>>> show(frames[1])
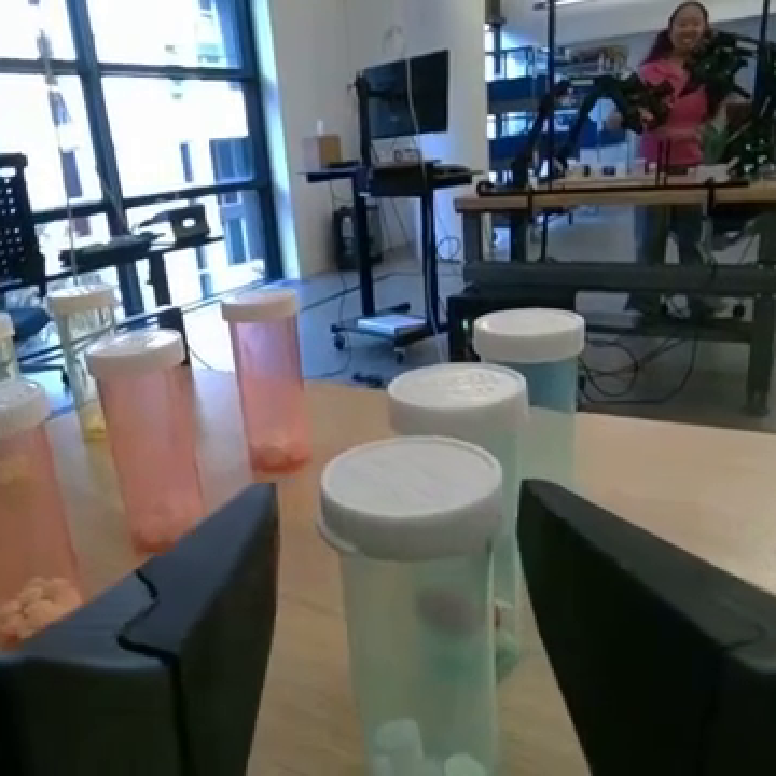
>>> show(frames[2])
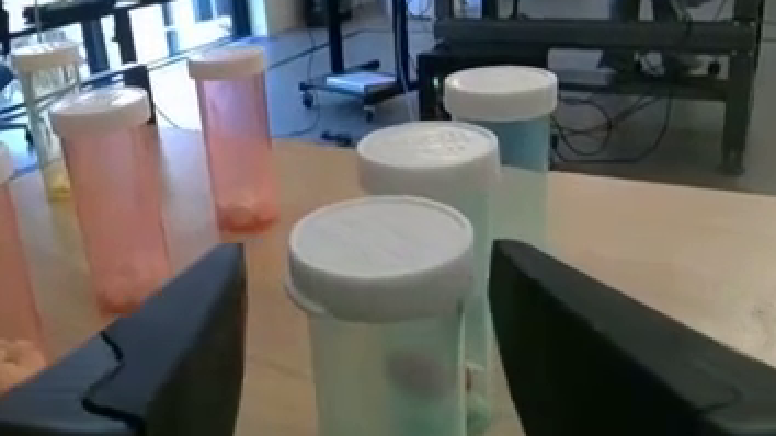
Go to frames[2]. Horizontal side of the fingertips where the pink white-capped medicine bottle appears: left
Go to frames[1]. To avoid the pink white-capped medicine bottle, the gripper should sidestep right.
